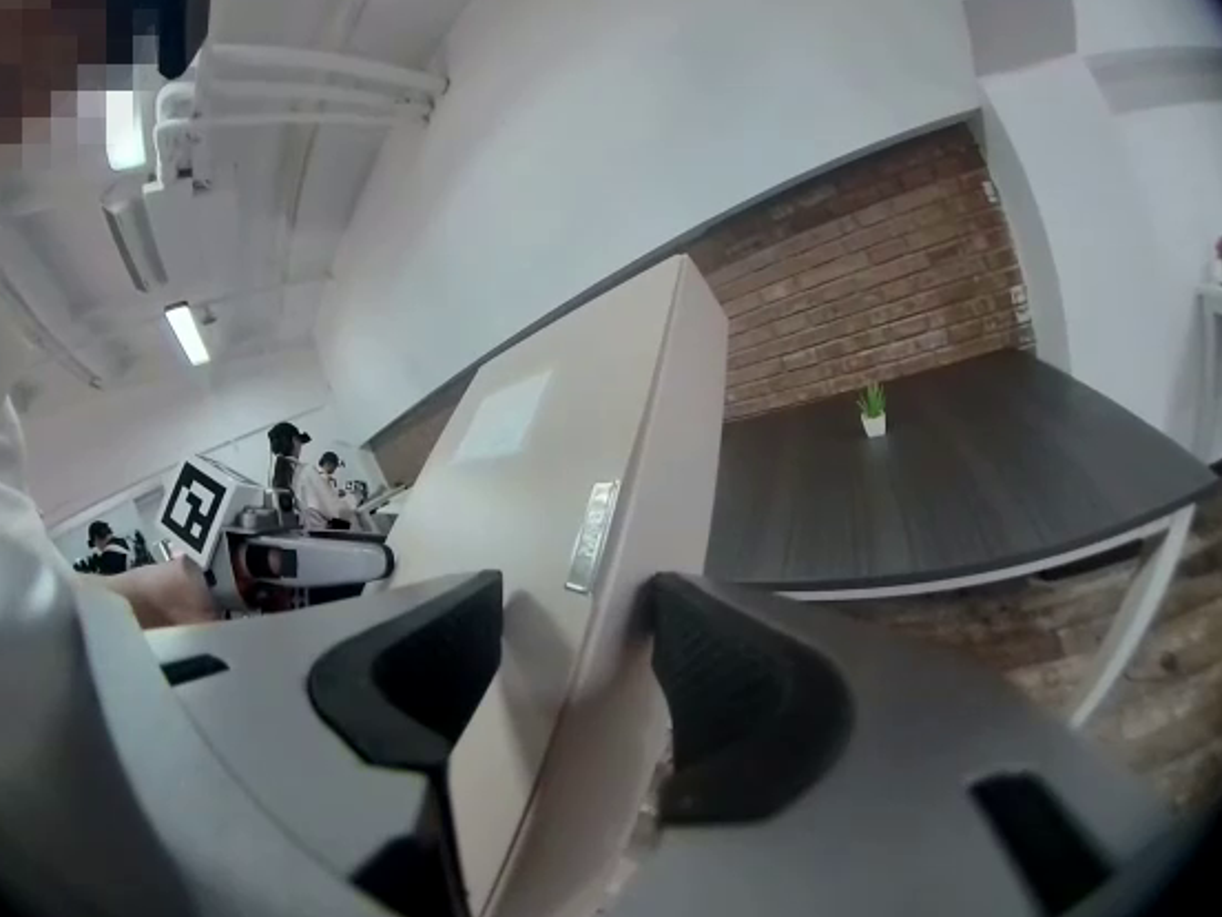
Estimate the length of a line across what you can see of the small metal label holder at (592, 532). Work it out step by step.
Real size ≈ 3.5 cm
Edge pixels: (574, 589), (610, 482)
Size in pixels = √((610 - 574)² + (589 - 482)²) = 113 px
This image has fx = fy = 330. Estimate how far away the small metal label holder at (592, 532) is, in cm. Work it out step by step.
Depth = focal length · real size / size in pixels = 330 · 3.5 / 113 = 10.2 cm
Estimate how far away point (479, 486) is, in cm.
14.4
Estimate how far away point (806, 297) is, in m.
0.90
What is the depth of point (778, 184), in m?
0.73
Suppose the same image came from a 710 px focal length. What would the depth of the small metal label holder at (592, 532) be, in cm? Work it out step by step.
Depth = focal length · real size / size in pixels = 710 · 3.5 / 113 = 22.0 cm
